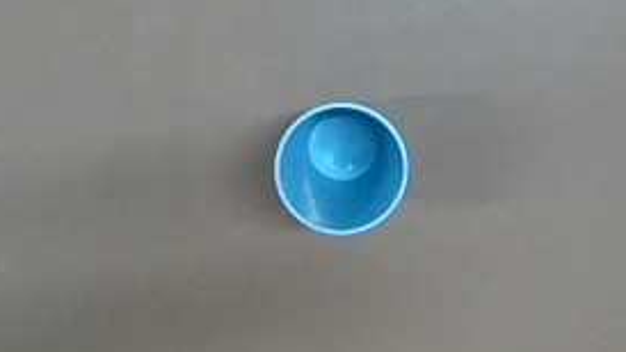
> What's the grasp width for the cup located at (339, 158)?
I'd say 8.7 centimetres.
